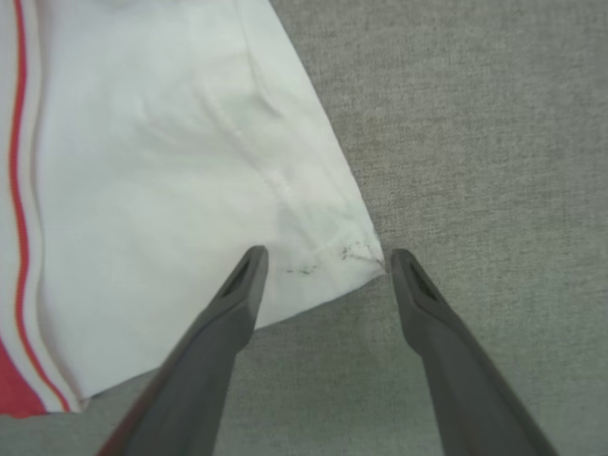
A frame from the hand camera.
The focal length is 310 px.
Query: Determine whether the spot at pixel x=561, y=401 is positioned at a distance of less than 30 centimeters from the camera.
Result: Yes.
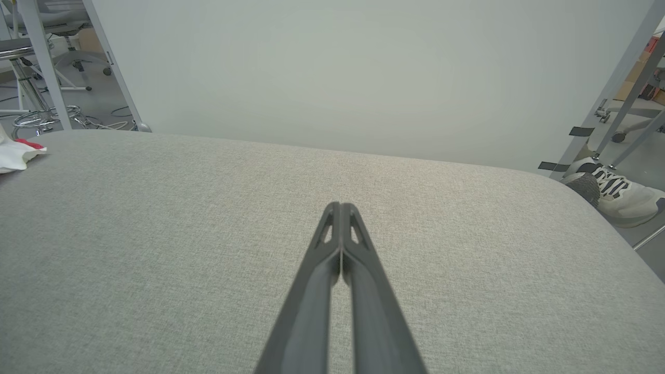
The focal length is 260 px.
Query: Determine whether the spot at pixel x=567, y=252 is positioned at a distance of less than 60 centimeters from the camera.
Result: Yes.
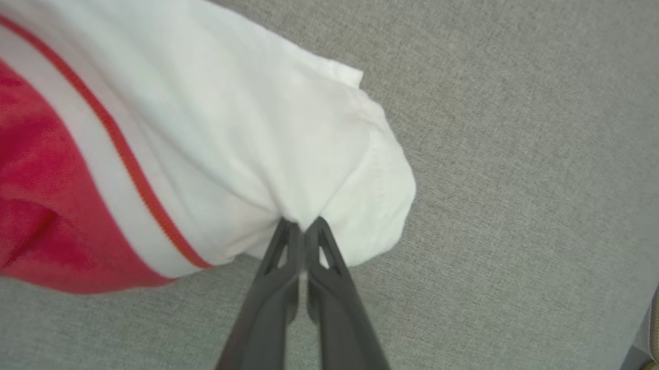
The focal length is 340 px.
Query: Determine whether the spot at pixel x=524, y=360 is positioned at a distance of less than 9 centimeters from the camera.
Result: No.
